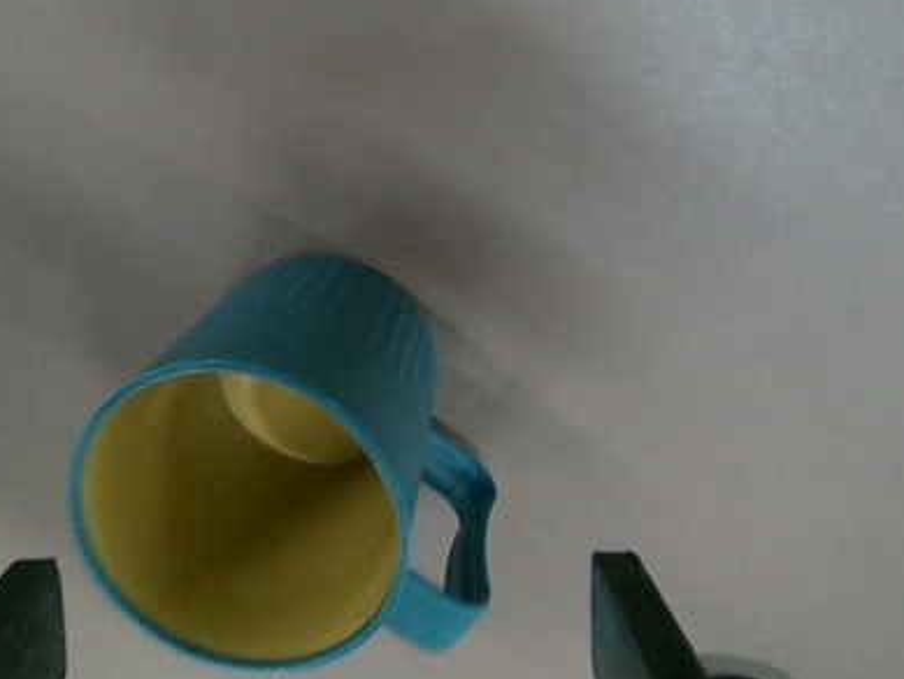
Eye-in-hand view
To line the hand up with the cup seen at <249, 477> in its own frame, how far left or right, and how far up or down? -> 1.2 inches to the left and 1.1 inches down
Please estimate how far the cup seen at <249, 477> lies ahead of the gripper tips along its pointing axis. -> Roughly 4.7 inches
